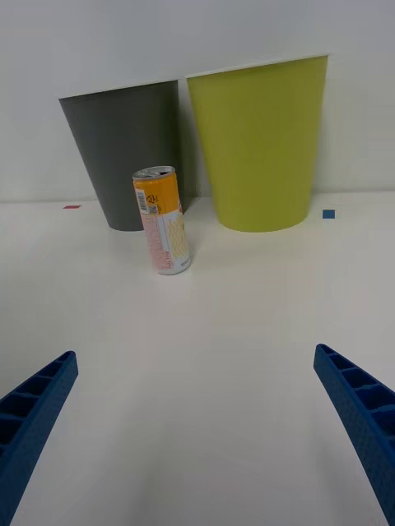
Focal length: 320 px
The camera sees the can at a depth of 375 millimetres.
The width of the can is 51 millimetres.
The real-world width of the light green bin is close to 165 millimetres.
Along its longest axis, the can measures 140 millimetres.
